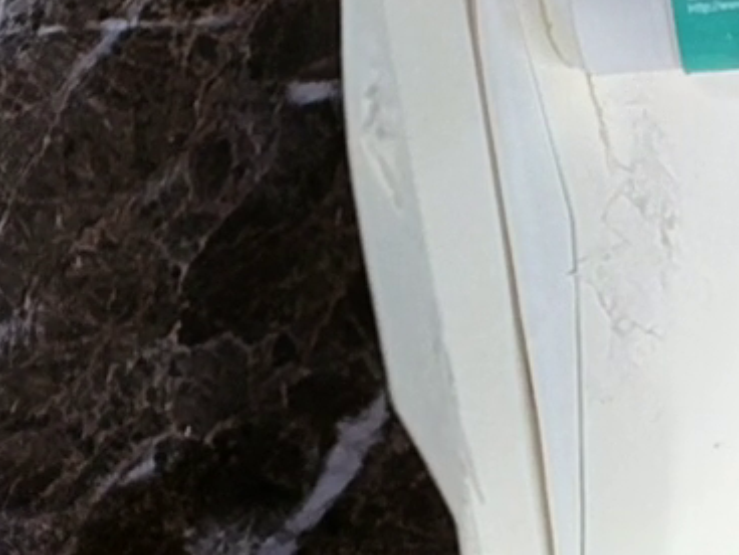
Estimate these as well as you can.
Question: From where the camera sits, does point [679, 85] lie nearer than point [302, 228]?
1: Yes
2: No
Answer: 2

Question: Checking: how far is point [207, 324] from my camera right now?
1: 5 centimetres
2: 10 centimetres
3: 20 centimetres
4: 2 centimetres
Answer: 2

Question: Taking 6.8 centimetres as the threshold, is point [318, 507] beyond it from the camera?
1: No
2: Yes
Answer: 2

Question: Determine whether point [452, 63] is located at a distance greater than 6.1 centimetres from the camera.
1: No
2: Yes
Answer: 2

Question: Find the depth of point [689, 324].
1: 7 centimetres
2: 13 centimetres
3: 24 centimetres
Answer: 2

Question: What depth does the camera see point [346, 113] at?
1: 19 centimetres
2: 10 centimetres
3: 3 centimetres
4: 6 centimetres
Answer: 2

